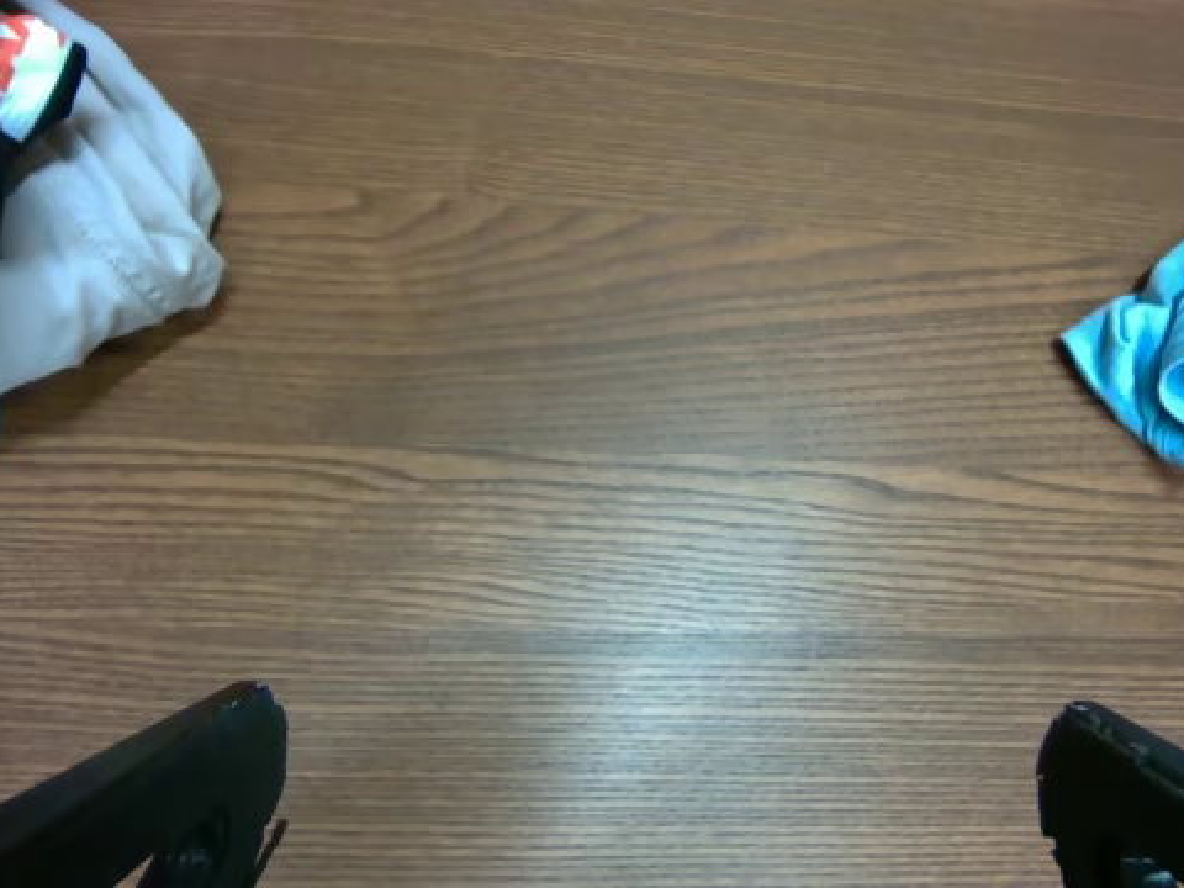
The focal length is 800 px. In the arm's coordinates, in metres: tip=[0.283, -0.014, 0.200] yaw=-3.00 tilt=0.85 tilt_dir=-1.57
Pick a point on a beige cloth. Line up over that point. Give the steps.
Beige cloth: pixel (109, 262)
Spot straight below the gripper: (573, 755)
Error right in the picture: about -0.167 m
Error up in the picture: about 0.152 m
Picture right, in the arm's axes = (cos(yaw), sin(yaw)) = (cos(-3.00), sin(-3.00)) = (-0.990, -0.141)
Picture up, in the arm's axes = (-sin(yaw), cos(yaw)) = (0.141, -0.990)
Move = error right * picture right + error up * picture up = -0.167 * (-0.990, -0.141) + 0.152 * (0.141, -0.990) = (0.187, -0.127) m
Goal = tip + move = (0.283, -0.014) + (0.187, -0.127) = (0.470, -0.141) m
Distance to move = sqrt(0.187^2 + (-0.127)^2) = 0.226 m
Lined up already (within 0.02 m)? 0.226 >= 0.02, so no
